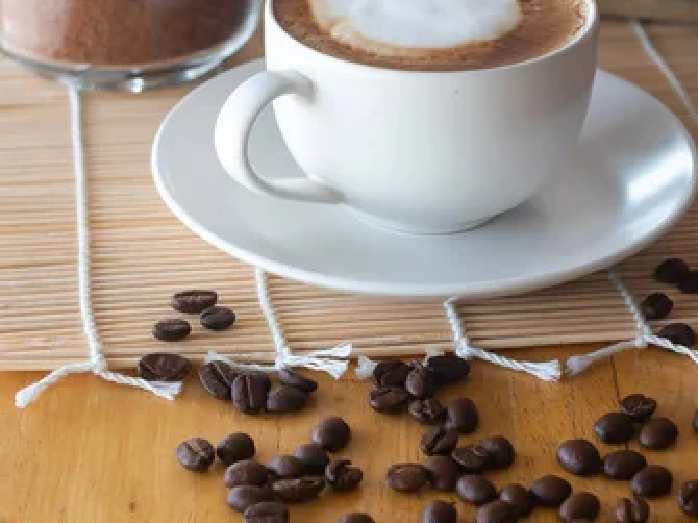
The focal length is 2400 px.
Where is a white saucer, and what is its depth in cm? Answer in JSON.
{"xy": [465, 265], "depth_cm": 66.8}
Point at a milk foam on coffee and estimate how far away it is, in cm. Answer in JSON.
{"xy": [411, 7], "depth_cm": 67.5}
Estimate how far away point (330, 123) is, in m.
0.65
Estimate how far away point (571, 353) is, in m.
0.66
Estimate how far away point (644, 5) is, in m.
0.84
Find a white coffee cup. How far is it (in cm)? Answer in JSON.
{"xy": [411, 126], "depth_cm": 64.5}
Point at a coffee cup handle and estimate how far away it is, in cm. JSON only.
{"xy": [242, 128], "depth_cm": 64.9}
